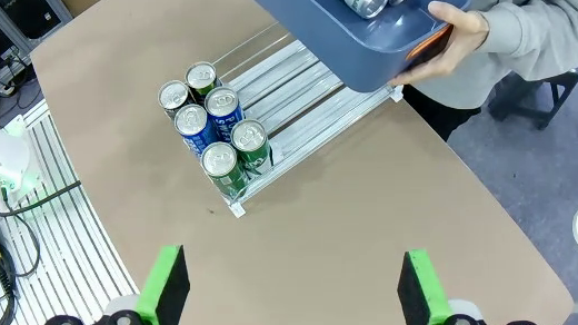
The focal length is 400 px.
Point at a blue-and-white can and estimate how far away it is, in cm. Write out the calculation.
Position in the image: (192, 124)
Endpoints: (183, 137), (209, 120)
Apparent span = √((209 - 183)² + (137 - 120)²) = 31 px
True span ≈ 4.7 cm
Depth = focal length × true span / apparent span = 400 × 4.7 / 31 = 60.6 cm
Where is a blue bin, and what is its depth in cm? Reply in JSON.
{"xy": [362, 51], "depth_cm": 40.4}
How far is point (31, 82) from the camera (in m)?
1.875
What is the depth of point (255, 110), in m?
0.738
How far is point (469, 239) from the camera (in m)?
0.628
